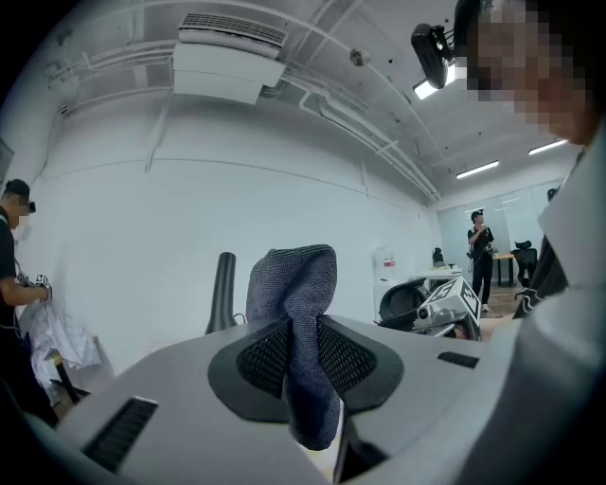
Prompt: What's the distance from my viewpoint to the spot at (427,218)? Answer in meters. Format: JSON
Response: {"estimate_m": 3.567}

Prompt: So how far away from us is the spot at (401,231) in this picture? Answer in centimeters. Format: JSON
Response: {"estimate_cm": 237.6}

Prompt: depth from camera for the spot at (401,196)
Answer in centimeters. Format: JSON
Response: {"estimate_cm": 269.9}

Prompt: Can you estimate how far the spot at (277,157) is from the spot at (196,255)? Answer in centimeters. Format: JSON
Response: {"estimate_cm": 120.9}

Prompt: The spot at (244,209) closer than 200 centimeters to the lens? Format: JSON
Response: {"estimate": true}

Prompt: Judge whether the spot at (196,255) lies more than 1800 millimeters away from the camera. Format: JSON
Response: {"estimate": false}

